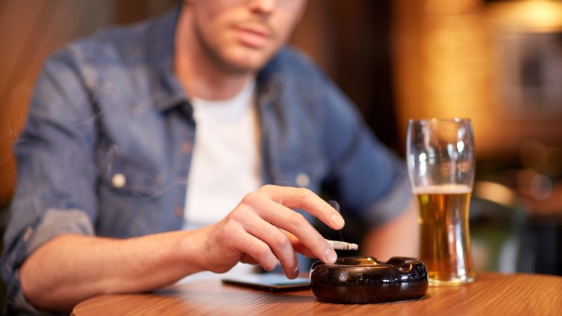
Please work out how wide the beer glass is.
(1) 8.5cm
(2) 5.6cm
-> 2
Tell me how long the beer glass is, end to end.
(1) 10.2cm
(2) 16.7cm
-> 2
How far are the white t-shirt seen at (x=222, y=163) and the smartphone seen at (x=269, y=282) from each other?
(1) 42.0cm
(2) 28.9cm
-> 1
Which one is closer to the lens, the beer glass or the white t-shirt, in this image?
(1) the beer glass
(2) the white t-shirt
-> 1
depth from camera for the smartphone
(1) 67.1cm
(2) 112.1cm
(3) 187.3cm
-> 2
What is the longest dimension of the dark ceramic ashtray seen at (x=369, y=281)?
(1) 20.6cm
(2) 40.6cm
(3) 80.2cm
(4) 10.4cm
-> 4
